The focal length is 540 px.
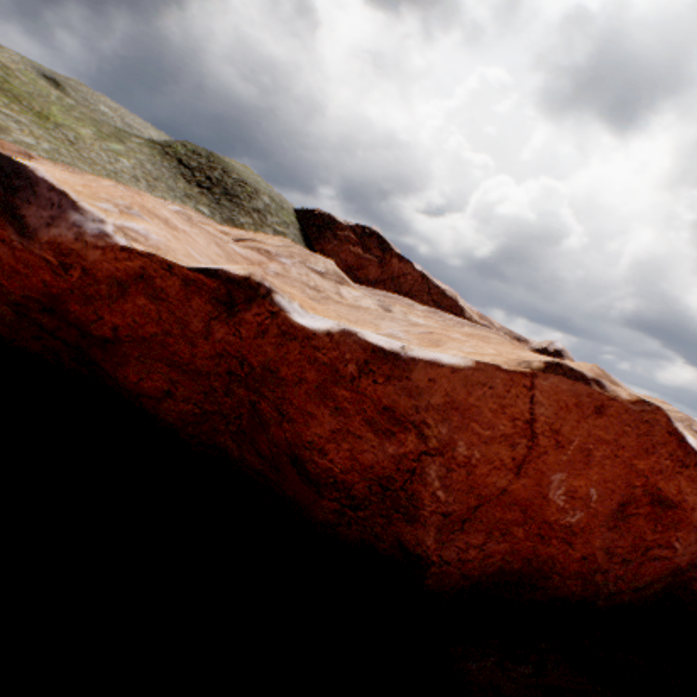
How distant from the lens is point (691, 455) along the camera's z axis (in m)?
17.4

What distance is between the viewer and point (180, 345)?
16.5m

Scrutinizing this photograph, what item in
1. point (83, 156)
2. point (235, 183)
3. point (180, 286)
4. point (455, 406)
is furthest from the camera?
point (235, 183)

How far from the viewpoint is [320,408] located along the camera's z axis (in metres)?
15.0

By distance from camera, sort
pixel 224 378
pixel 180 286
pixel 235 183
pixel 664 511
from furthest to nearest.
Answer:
pixel 235 183
pixel 664 511
pixel 224 378
pixel 180 286

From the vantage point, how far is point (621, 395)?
16.2 metres

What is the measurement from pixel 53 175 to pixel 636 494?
69.4 feet

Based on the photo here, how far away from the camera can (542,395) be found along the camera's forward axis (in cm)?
1499

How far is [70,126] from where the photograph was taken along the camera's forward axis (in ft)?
164

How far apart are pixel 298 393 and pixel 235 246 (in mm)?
10882

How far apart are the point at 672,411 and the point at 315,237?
40962mm

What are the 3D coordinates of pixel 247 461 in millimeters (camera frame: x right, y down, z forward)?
(-3328, 3787, 17771)

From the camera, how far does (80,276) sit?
1588cm

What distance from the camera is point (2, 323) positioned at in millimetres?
18168

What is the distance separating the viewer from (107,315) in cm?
1632

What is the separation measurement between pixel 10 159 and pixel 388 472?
47.9 feet

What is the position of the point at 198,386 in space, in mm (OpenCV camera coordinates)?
(-4702, 1265, 17169)

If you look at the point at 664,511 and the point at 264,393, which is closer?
the point at 264,393

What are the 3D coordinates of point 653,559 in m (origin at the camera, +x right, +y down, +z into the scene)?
(11.28, 7.80, 18.96)

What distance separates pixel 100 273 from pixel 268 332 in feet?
16.7

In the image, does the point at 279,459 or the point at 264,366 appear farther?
the point at 279,459

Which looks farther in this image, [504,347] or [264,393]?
[504,347]

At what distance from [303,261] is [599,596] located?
18.9 meters
